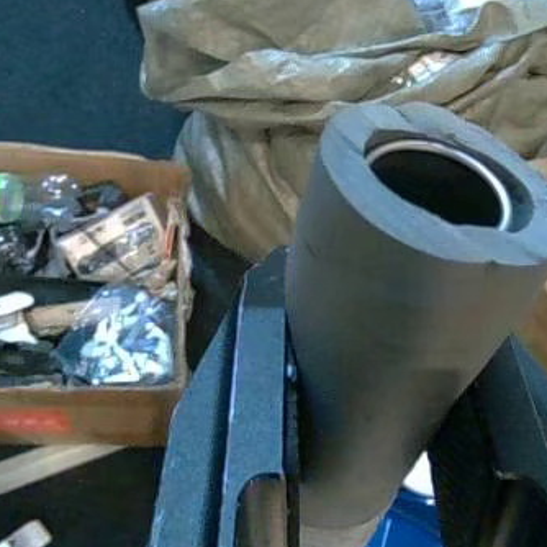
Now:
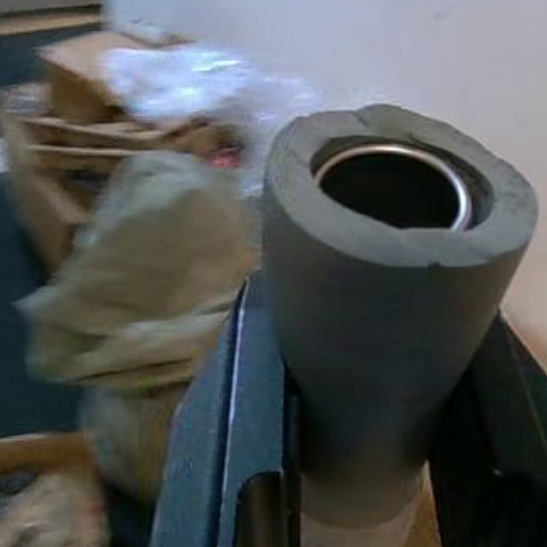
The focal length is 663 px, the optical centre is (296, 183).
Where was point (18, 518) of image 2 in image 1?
[106, 232]
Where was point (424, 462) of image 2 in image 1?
on the gripper
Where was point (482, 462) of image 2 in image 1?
on the gripper
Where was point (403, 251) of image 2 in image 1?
on the gripper
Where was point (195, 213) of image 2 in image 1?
out of view
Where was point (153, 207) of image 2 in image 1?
out of view
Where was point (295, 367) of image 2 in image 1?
on the gripper
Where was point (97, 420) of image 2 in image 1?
[191, 157]
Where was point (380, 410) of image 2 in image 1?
on the gripper
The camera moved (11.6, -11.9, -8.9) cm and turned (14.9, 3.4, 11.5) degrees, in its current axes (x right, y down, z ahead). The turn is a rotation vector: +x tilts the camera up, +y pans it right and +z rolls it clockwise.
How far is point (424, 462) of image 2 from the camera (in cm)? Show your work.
Same point in image 1: it moves with the camera, so can't triangulate
Depth by eye ≈ 9.0 cm
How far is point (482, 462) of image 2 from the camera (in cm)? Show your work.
Same point in image 1: it moves with the camera, so can't triangulate
Depth by eye ≈ 7.1 cm
